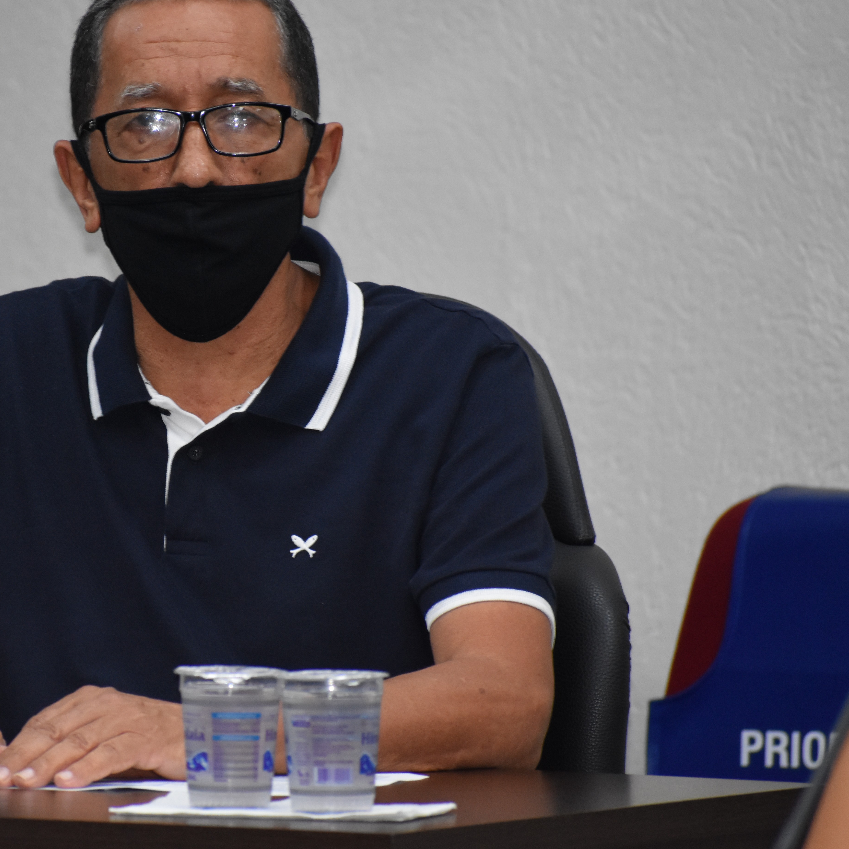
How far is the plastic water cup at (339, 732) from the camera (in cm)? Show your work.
Opposite edges: (333, 670), (333, 811)
Physical size: about 9.2 cm
Size in pixels = 811 - 670 = 141 px
Focal length: about 14850 px
Depth = focal length * physical size / size in pixels = 14850 * 9.2 / 141 = 968.9 cm
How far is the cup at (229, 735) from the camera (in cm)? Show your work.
Opposite edges: (229, 665), (229, 806)
Physical size: about 9.2 cm
Size in pixels = 806 - 665 = 141 px
Depth = focal length * physical size / size in pixels = 14850 * 9.2 / 141 = 968.9 cm
